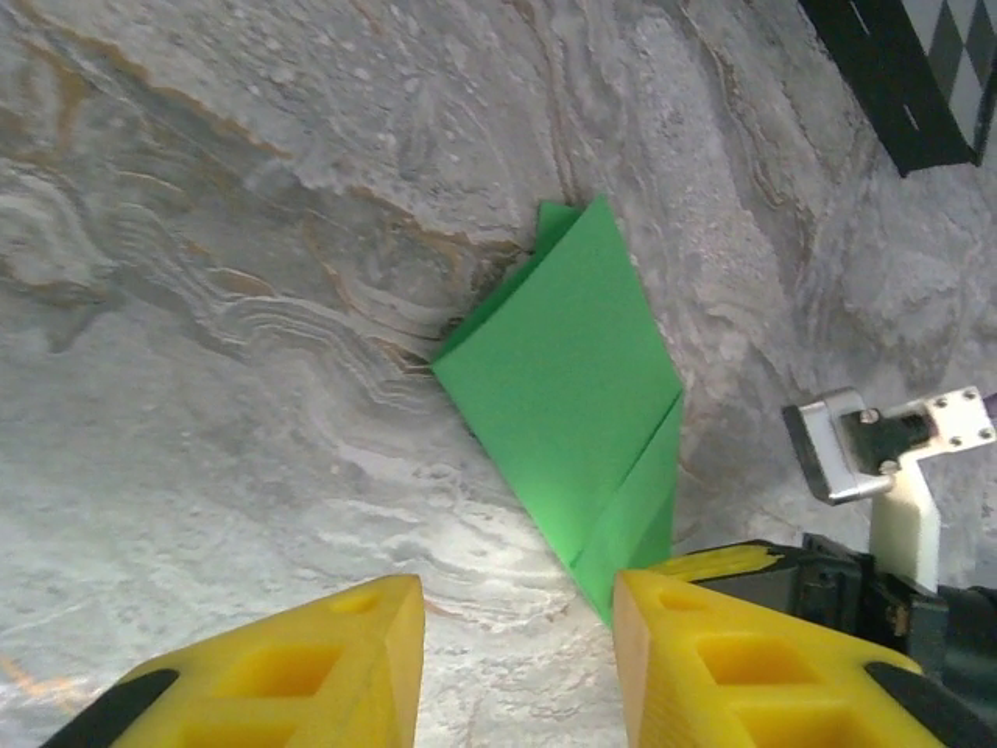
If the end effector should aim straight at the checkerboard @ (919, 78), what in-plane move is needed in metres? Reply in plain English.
Correction is 0.217m right and 0.075m up.
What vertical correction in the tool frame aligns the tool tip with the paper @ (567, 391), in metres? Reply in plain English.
Move the gripper 0.031m down.
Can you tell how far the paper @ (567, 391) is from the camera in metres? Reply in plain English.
Its depth is about 0.225m.
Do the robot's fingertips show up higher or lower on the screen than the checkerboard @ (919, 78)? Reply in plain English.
The robot's fingertips are lower in the 2D image.
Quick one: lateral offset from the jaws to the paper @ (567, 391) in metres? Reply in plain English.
It's 0.020m right.
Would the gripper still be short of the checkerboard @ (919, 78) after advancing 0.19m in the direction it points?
Yes.
